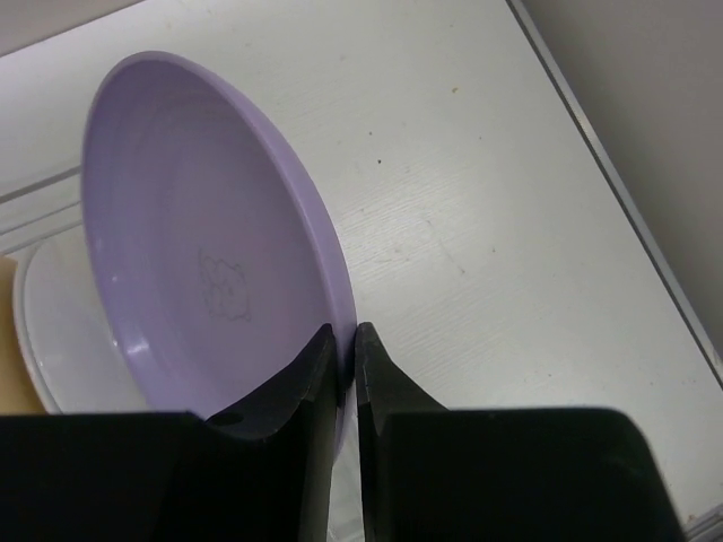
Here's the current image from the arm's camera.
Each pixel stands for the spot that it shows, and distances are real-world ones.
Prompt: Give an estimate of the distance between point (423, 239) and point (600, 356).
Response: roughly 0.206 metres

Prompt: Please compute the straight-line distance between point (392, 382) and point (525, 90).
Response: roughly 0.453 metres

Prompt: Need the farther of point (257, 19) and point (392, 382) from the camera.
Response: point (257, 19)

